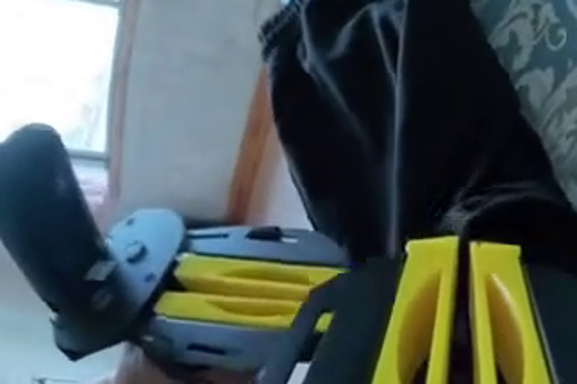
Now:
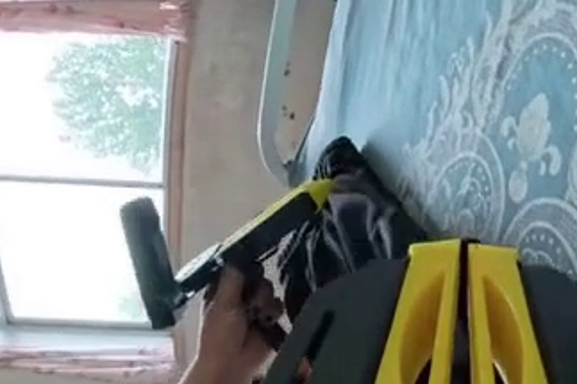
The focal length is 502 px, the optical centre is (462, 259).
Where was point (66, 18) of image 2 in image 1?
out of view
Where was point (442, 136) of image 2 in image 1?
out of view
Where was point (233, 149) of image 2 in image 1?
out of view
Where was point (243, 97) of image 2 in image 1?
out of view
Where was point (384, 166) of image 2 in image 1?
out of view
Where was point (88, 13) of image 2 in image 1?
out of view
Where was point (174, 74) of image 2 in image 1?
out of view
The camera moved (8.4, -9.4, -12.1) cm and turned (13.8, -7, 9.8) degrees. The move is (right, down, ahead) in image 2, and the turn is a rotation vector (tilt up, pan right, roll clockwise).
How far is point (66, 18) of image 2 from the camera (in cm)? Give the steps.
Same point in image 1: out of view, so can't triangulate
Estimated depth ≈ 245.7 cm
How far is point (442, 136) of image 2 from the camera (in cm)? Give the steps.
Same point in image 1: out of view, so can't triangulate
Estimated depth ≈ 45.9 cm
